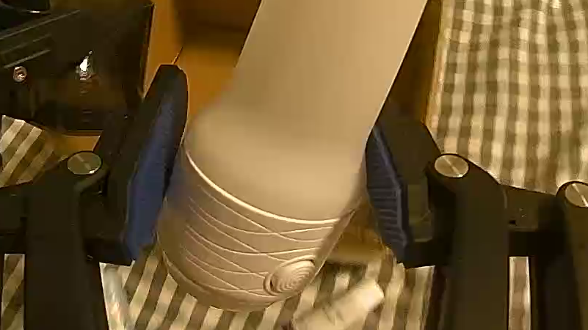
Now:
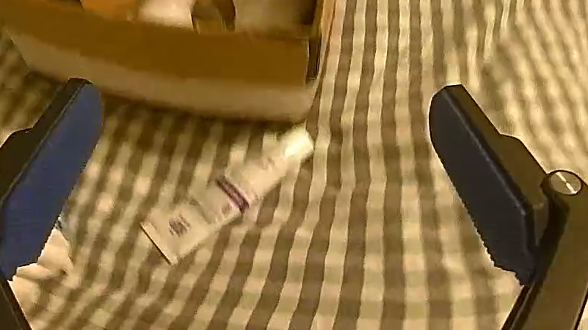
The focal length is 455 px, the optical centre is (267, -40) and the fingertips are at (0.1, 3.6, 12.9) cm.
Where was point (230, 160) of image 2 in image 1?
[300, 303]
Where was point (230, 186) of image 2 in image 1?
out of view
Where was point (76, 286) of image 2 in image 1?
out of view
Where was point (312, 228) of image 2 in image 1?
out of view
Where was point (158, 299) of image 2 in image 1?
out of view
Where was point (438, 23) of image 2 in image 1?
[532, 152]
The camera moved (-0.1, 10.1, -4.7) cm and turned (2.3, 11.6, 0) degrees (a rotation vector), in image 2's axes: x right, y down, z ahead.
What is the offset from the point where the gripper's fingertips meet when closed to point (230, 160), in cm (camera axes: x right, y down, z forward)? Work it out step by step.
Match in image 1: (300, 303)
Lens distortion: too large to triangulate
Estimated depth: about 26.7 cm
Right of the camera: about -2.3 cm
Down from the camera: about 12.7 cm
From the fingertips = (right, down, depth) - fingertips = (-2.3, 12.7, 26.7) - (0.1, 3.6, 12.9) = (-2.4, 9.1, 13.8) cm
Between the fingers? no
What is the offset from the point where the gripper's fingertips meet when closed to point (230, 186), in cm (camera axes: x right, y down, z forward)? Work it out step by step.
Match in image 1: out of view, so can't triangulate
Estimated depth: about 24.0 cm
Right of the camera: about -2.1 cm
Down from the camera: about 13.1 cm
From the fingertips = (right, down, depth) - fingertips = (-2.1, 13.1, 24.0) - (0.1, 3.6, 12.9) = (-2.2, 9.5, 11.1) cm
Between the fingers? no
